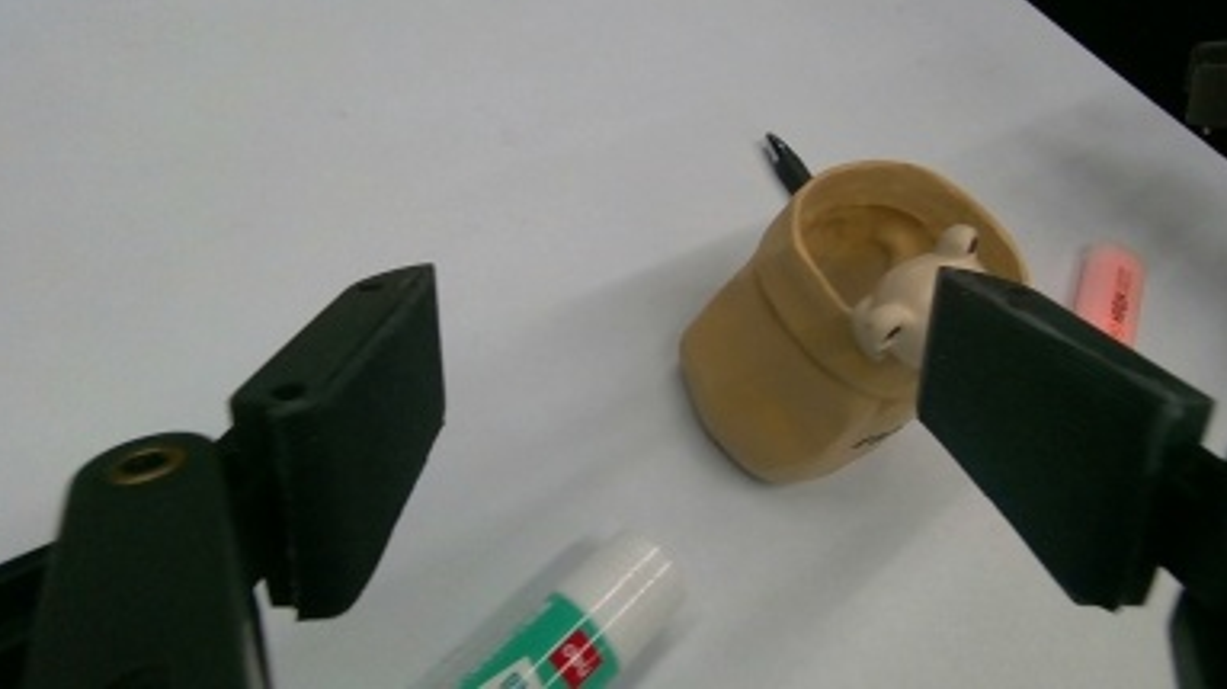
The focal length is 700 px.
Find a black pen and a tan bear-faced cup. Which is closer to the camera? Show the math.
Black pen: pixel (789, 168), depth ≈ 30.7 cm
Tan bear-faced cup: pixel (799, 370), depth ≈ 18.7 cm
Comparison: 18.7 < 30.7
Closer to the camera: tan bear-faced cup
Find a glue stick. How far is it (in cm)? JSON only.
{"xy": [597, 620], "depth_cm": 16.7}
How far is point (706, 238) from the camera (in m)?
0.281
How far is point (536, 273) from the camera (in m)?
0.250
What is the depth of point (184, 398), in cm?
19.6
